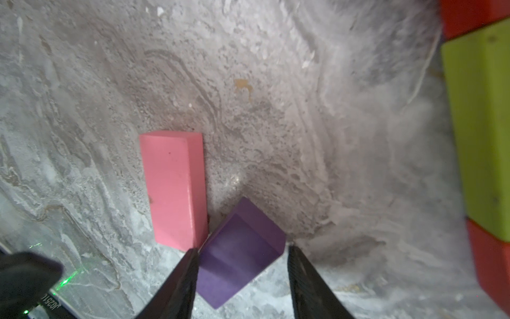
Q: In the camera on the hand, the purple block located at (239, 248) is how much up or down from the gripper center line (meters)?
A: up by 0.014 metres
Q: Relative to the gripper, how far over to the left or right is the purple block located at (239, 248) (meters)?
A: left by 0.003 metres
Q: Estimate the gripper-frame move that brings the fingertips to the pink block located at (174, 187). Report lengths in meters.
A: left by 0.035 metres, up by 0.036 metres and forward by 0.009 metres
Q: Estimate the camera's range to the purple block located at (239, 248). Report lengths in meters.
A: about 0.085 metres
